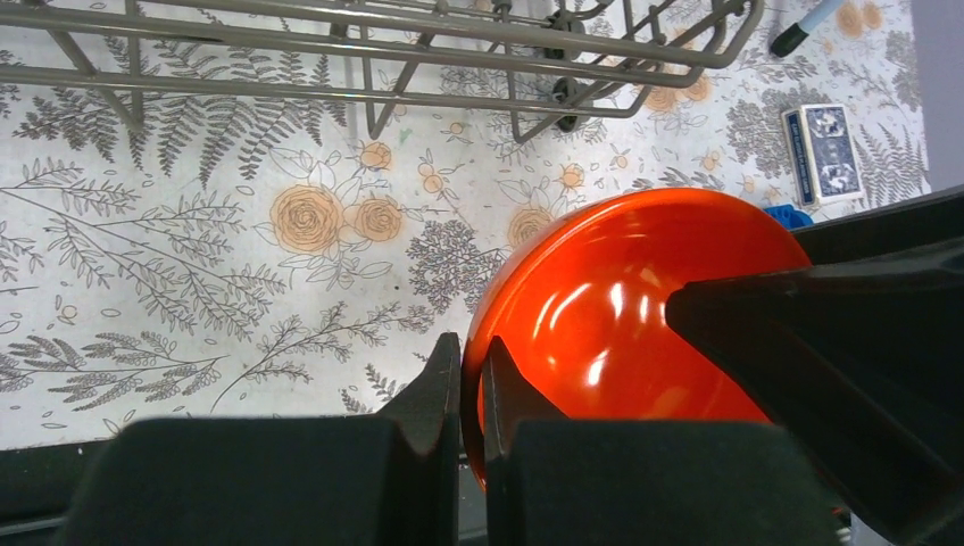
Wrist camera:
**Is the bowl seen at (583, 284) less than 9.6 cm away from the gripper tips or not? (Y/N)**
Y.

